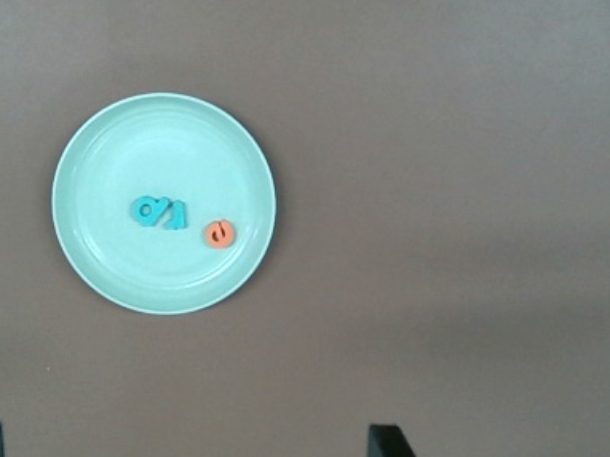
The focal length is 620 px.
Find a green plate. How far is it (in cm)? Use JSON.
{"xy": [109, 253], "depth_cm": 57.4}
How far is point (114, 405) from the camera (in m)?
0.608
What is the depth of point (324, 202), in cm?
57.1
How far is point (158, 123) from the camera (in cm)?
55.3
